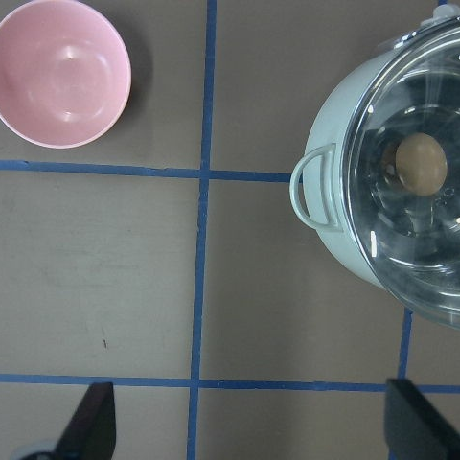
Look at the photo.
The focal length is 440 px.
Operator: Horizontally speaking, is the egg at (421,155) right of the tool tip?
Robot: Yes.
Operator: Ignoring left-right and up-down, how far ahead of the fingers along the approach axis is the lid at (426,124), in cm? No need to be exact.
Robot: 29 cm.
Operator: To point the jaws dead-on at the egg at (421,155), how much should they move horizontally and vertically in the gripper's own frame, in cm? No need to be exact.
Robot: 18 cm right, 10 cm up.
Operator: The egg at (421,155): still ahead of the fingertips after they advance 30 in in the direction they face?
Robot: No.
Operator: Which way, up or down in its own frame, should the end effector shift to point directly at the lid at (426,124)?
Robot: Up.
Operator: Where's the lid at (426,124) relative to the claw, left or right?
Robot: Right.
